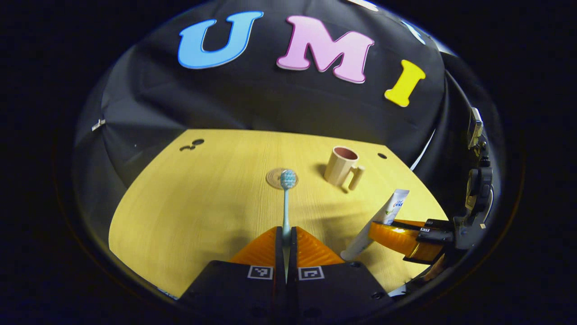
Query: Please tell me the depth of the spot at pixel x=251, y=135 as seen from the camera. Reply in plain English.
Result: The depth of the spot at pixel x=251, y=135 is 0.632 m.
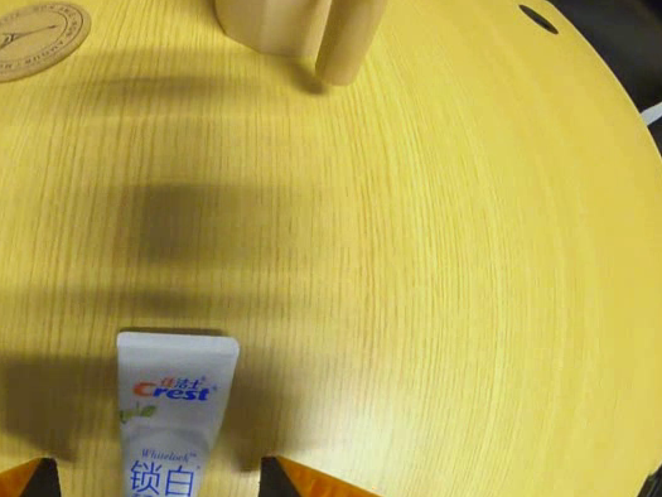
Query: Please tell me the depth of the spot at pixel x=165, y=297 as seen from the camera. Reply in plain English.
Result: The depth of the spot at pixel x=165, y=297 is 0.163 m.
